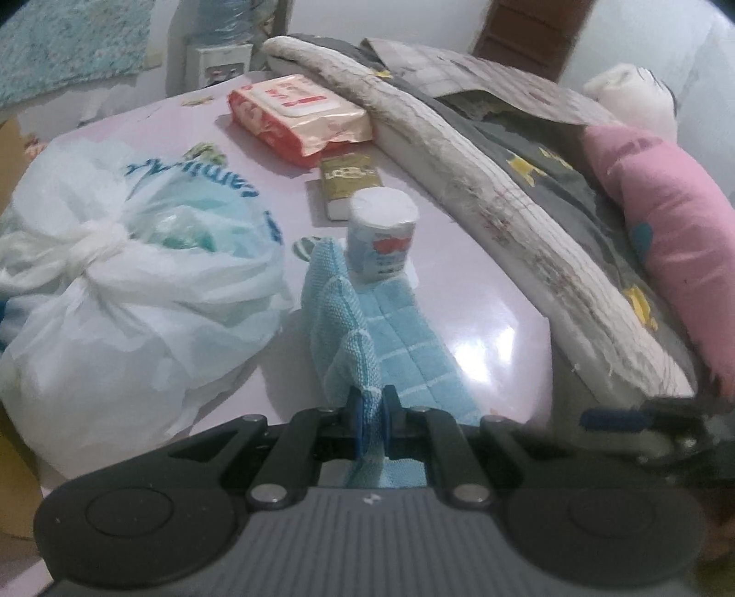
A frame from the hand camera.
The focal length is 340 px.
Along the viewing direction, how far away is the knotted white plastic bag seen at <124, 294>?
a: 12.2 cm
b: 8.1 cm
c: 18.3 cm
a

Which lies at the greater depth: the small tissue roll seen at <384, 232> or the red wipes pack seen at <299, 115>?
a: the red wipes pack
b: the small tissue roll
a

Range to the pale pink table seen at <487, 294>?
a: 7.0 cm
b: 27.9 cm
c: 14.0 cm
b

Need to know the nearer one: point <533, 413> or point <570, 152>.
a: point <533, 413>
b: point <570, 152>
a

What distance is there between the pale pink table seen at <487, 294> and the small tissue roll seen at <384, 232>?
a: 7.7 cm
b: 11.5 cm
c: 17.3 cm
d: 26.1 cm
b

